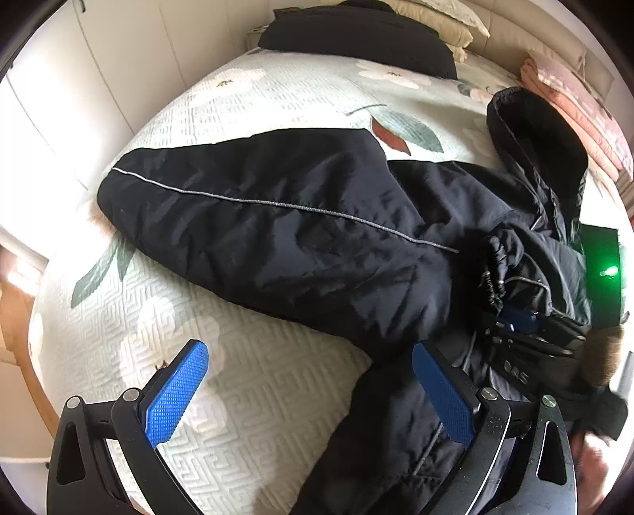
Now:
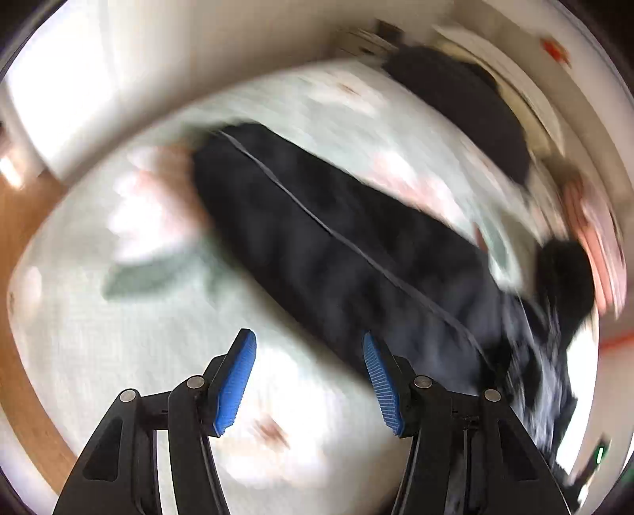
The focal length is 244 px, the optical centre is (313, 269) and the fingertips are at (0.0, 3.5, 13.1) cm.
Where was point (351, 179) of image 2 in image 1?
[205, 147]
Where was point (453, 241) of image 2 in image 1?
[302, 138]
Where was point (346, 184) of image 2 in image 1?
[203, 152]
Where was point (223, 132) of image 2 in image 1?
[114, 167]
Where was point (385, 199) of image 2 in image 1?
[233, 143]
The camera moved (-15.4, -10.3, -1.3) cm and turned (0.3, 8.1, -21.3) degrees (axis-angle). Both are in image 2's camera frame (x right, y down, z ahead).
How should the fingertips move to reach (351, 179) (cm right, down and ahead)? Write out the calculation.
Same point in image 1: (205, 147)
Lens distortion: too large to triangulate
Depth by eye ≈ 26.6 cm
Right of the camera ≈ 4.4 cm
Down from the camera ≈ -10.4 cm
From the fingertips = (right, down, depth) - fingertips = (4.4, -10.4, 26.6) - (0.0, 3.5, 13.1) = (4.4, -13.9, 13.5) cm
If I closed now, would that point be between the fingertips? no
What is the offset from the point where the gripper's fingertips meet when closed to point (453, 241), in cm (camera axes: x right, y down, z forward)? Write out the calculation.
Same point in image 1: (302, 138)
Lens distortion: too large to triangulate
Depth by eye ≈ 25.1 cm
Right of the camera ≈ 16.3 cm
Down from the camera ≈ -3.4 cm
From the fingertips = (right, down, depth) - fingertips = (16.3, -3.4, 25.1) - (0.0, 3.5, 13.1) = (16.3, -6.9, 12.0) cm
If I closed now, would that point be between the fingertips? no
